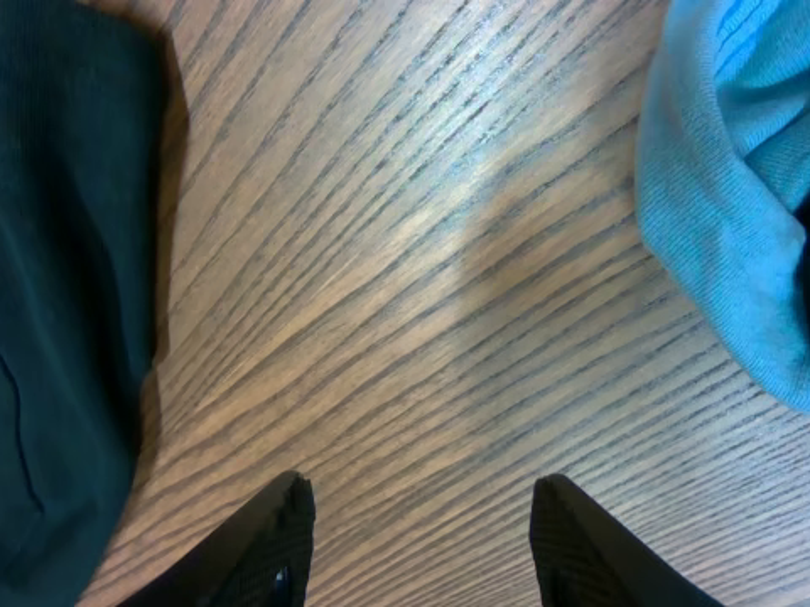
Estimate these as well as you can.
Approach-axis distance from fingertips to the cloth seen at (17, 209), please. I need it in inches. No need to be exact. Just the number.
4
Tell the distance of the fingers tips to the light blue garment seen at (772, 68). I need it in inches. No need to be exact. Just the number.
4
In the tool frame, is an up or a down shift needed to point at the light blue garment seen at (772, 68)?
up
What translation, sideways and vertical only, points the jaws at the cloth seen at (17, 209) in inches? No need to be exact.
left by 5 and up by 1
